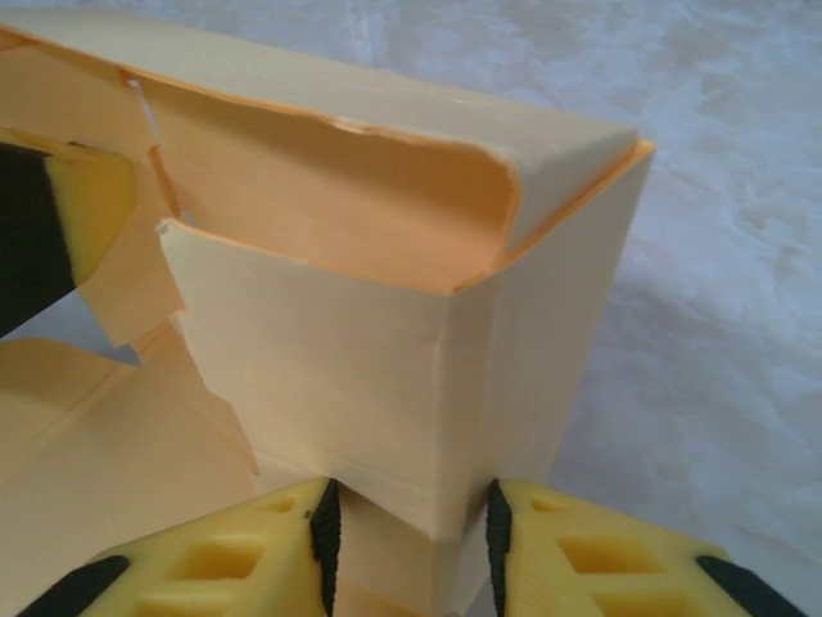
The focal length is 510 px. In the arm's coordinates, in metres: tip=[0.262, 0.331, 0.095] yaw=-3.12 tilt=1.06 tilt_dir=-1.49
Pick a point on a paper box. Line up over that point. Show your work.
Paper box: pixel (352, 309)
Spot straight below the gripper: (414, 504)
Gap right in the image ~ -0.004 m
Gap up in the image ~ 0.013 m
Image right, in the arm's axes = (cos(yaw), sin(yaw)) = (cos(-3.12), sin(-3.12)) = (-1.000, -0.022)
Image up, in the arm's axes = (-sin(yaw), cos(yaw)) = (0.022, -1.000)
Move = gap right * image right + gap up * image up = -0.004 * (-1.000, -0.022) + 0.013 * (0.022, -1.000) = (0.004, -0.013) m
Goal = tip + move = (0.262, 0.331) + (0.004, -0.013) = (0.266, 0.318) m
Distance to move = sqrt(0.004**2 + (-0.013)**2) = 0.014 m
Lined up already (within 0.02 m)? 0.014 < 0.02, so yes
